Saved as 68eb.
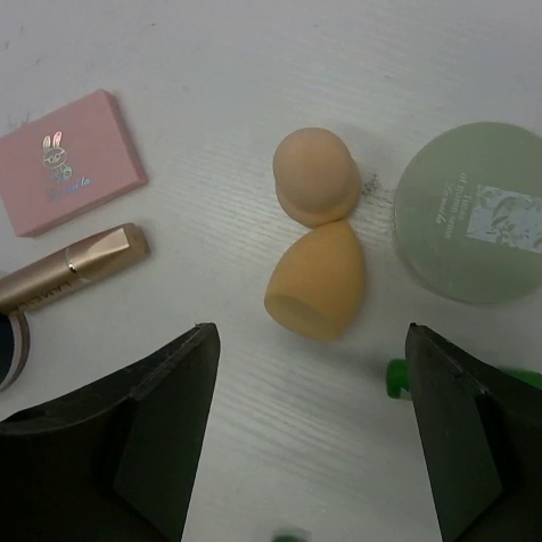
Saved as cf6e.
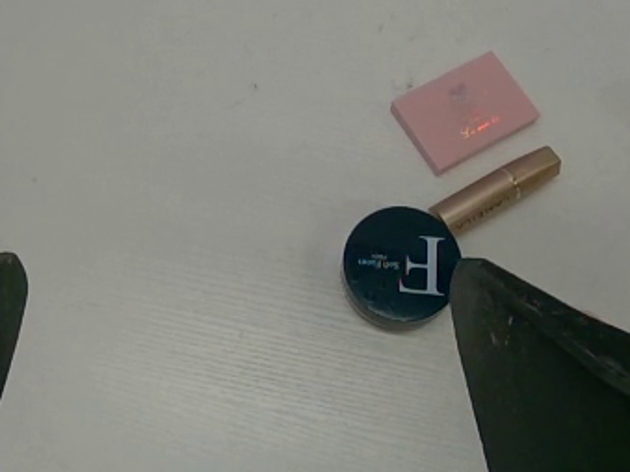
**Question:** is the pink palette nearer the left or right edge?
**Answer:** right

